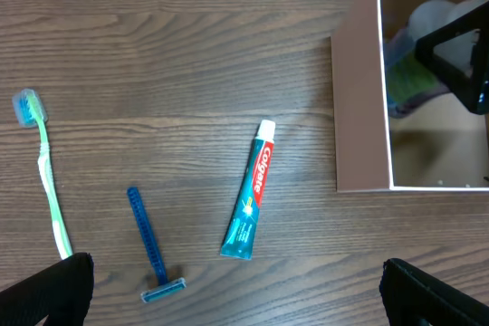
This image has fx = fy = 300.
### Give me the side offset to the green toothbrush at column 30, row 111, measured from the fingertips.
Estimate: 216 millimeters left.

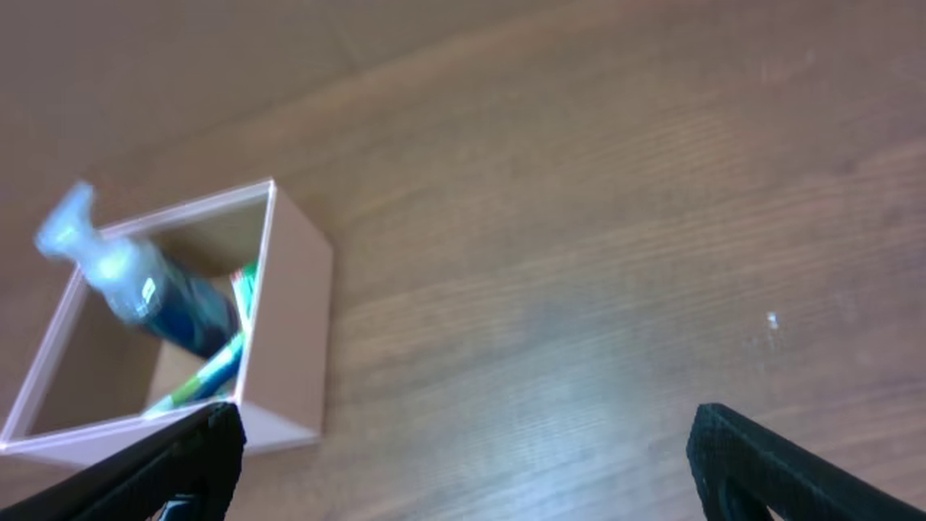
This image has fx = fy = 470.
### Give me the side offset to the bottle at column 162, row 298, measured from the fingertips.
Estimate: 236 millimeters left.

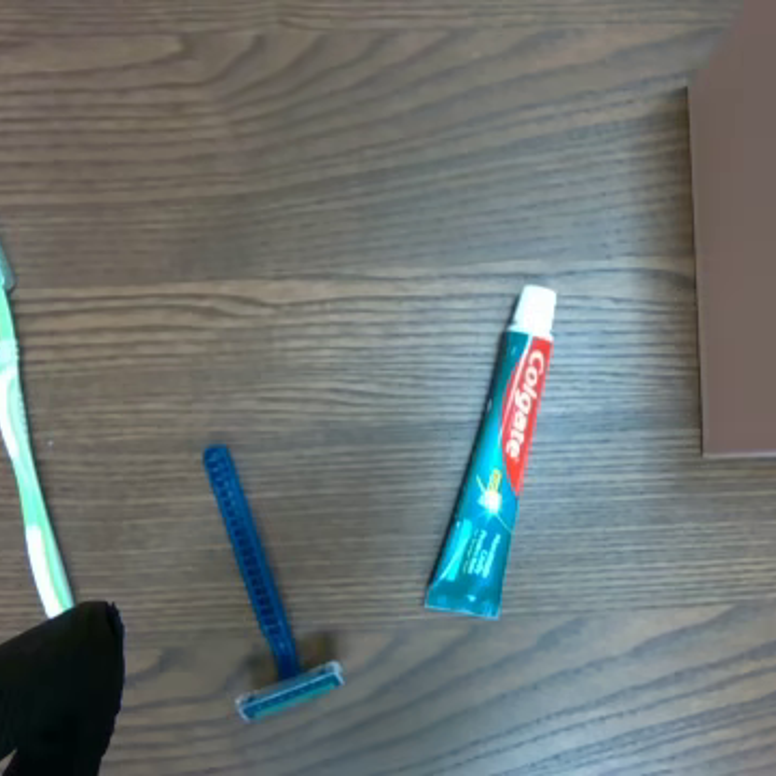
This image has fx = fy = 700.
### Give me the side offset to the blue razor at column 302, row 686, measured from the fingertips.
Estimate: 68 millimeters left.

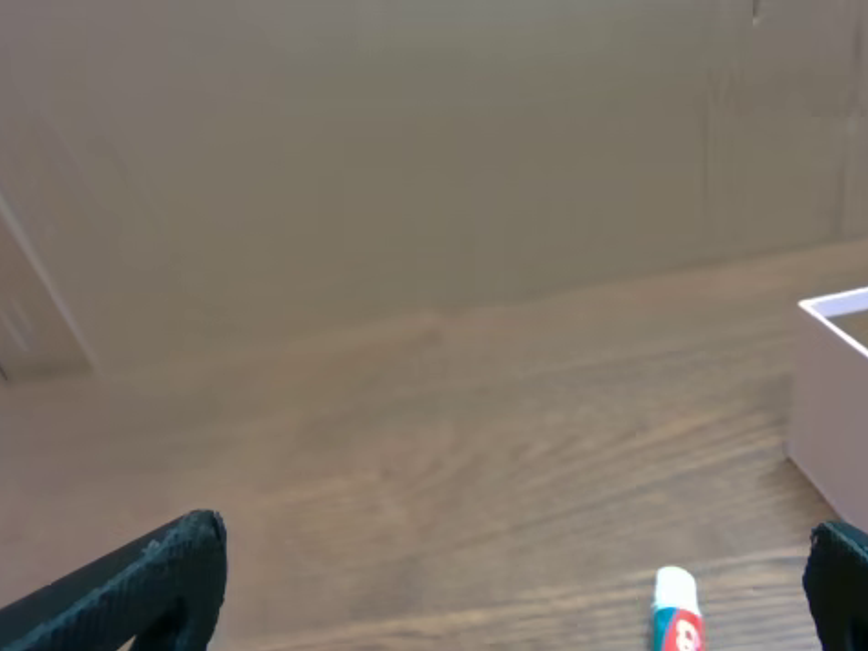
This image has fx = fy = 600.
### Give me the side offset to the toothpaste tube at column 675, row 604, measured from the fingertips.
Estimate: 68 millimeters right.

